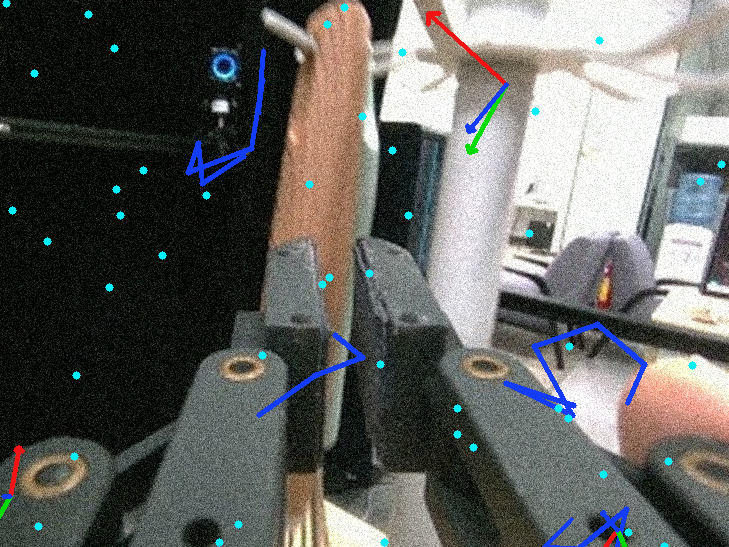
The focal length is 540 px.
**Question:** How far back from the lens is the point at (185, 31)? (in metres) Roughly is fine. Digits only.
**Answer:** 1.2

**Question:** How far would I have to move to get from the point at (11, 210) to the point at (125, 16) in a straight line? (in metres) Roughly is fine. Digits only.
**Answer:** 0.5

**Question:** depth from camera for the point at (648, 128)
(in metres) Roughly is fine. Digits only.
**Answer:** 4.3

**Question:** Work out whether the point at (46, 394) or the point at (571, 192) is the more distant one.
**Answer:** point at (571, 192)

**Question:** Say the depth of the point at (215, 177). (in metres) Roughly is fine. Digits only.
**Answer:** 1.4

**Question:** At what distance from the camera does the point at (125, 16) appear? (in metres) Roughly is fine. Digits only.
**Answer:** 1.1

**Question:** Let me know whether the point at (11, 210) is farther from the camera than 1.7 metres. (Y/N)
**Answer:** N

